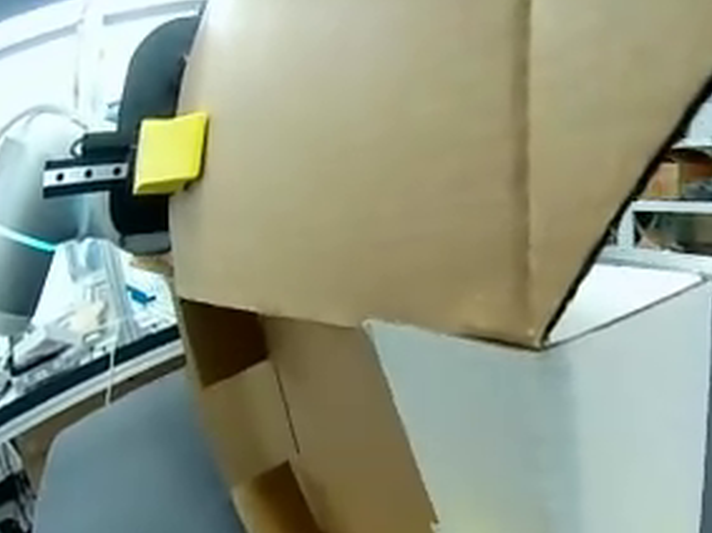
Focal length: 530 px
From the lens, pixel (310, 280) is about 0.101 meters away.
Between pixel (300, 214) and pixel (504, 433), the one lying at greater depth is pixel (300, 214).
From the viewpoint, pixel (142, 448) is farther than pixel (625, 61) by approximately 0.408 meters.
